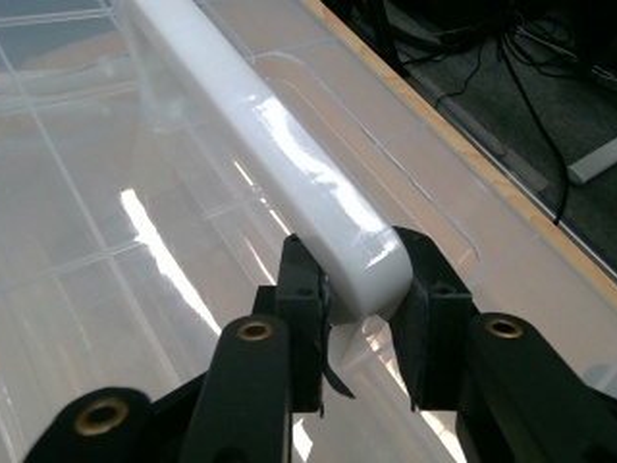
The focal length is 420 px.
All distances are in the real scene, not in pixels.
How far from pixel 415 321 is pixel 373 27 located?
4.936ft

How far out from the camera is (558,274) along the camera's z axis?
31.0 cm

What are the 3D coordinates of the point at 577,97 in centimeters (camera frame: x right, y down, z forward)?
(95.0, -47.3, 144.1)

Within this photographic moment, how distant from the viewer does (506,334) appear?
70 millimetres

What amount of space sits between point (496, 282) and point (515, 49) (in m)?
1.58

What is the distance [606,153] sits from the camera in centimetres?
128.9

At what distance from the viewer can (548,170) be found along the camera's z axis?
127.7cm

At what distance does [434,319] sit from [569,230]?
131.5 centimetres

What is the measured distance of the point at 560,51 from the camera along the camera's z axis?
1.53 metres

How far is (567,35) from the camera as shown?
1.58 metres

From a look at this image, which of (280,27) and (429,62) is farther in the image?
(429,62)

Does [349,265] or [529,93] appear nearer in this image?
[349,265]

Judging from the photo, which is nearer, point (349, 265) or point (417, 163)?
point (349, 265)

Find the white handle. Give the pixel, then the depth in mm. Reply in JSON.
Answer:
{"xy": [299, 182], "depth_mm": 93}

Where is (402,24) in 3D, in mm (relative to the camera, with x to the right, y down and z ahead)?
(347, -768, 1536)

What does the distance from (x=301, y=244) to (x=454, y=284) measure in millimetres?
37

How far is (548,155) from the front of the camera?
4.293 ft

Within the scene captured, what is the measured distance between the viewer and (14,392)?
0.763 ft
